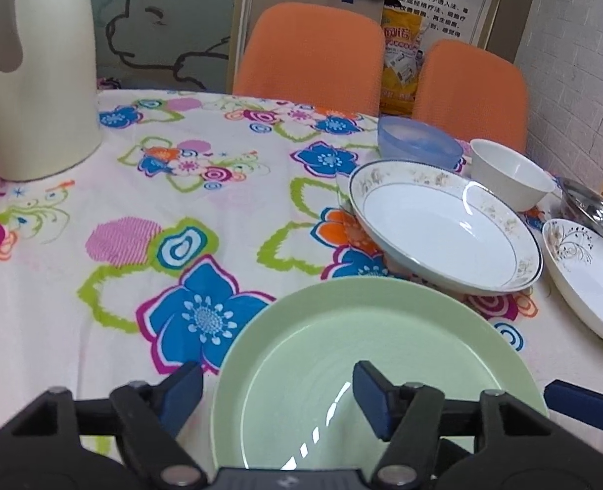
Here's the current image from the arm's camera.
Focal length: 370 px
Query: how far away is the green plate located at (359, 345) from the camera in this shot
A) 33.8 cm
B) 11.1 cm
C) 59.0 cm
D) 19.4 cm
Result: D
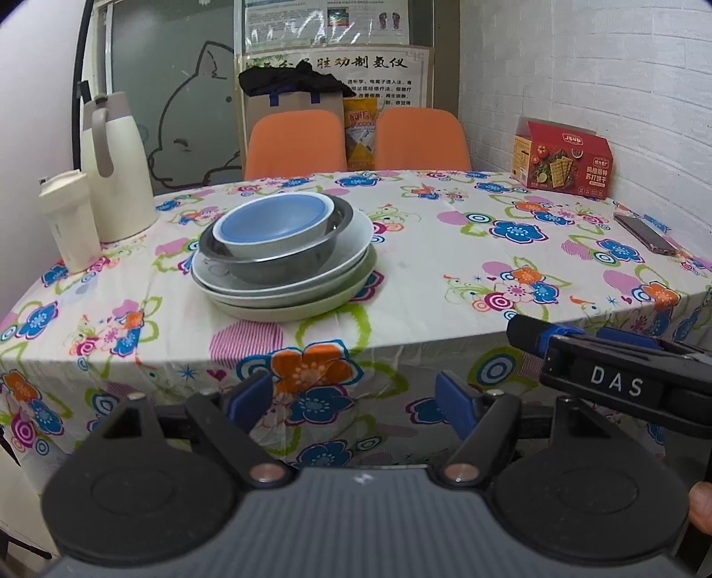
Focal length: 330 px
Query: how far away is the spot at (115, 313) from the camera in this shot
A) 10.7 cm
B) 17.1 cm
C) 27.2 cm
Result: C
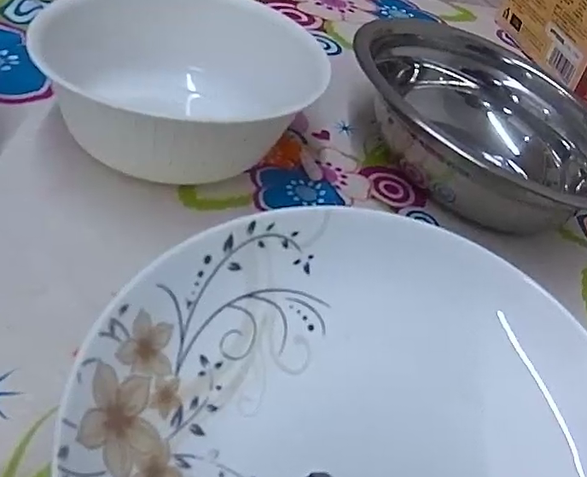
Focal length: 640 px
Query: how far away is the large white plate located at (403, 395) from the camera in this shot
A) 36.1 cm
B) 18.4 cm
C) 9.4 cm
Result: B
